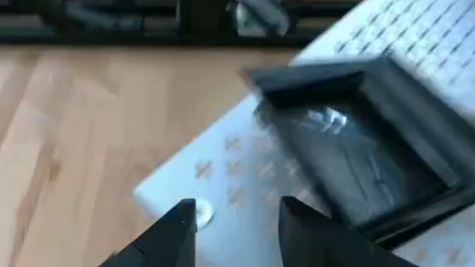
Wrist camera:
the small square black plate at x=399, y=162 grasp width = 7.6 centimetres.
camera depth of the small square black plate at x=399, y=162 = 11.9 centimetres.
